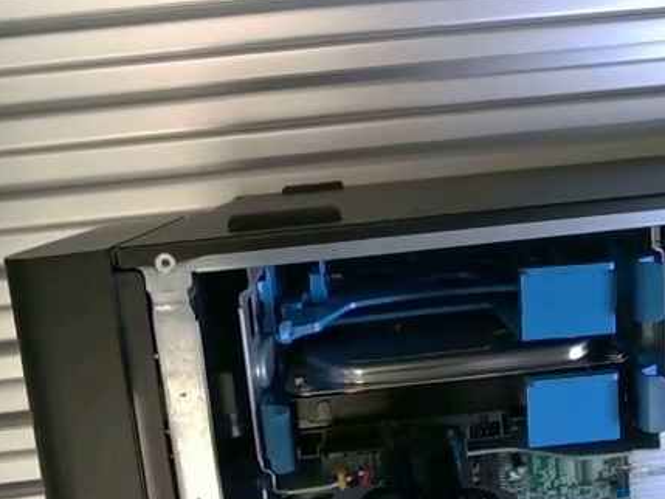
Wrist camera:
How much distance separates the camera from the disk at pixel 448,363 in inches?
About 7.0 in.

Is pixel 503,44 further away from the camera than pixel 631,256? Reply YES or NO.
YES.

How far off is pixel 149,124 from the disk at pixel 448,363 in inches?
About 8.5 in.

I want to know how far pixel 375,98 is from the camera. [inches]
About 12.4 in.

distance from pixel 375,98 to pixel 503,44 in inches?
About 2.8 in.

